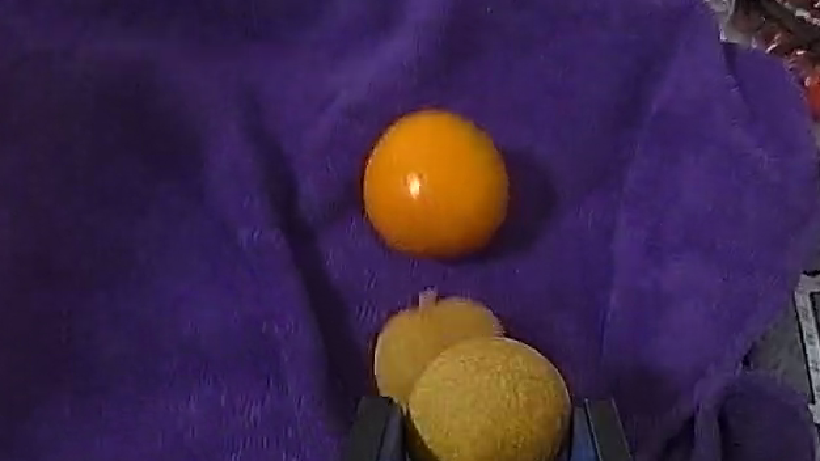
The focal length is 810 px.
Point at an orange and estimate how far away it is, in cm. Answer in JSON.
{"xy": [439, 174], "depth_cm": 18.1}
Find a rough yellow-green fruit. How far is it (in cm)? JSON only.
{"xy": [489, 411], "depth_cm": 11.1}
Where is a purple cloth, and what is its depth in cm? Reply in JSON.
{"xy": [104, 287], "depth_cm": 18.3}
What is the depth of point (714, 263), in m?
0.173
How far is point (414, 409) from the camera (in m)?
0.115
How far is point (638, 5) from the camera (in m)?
0.218
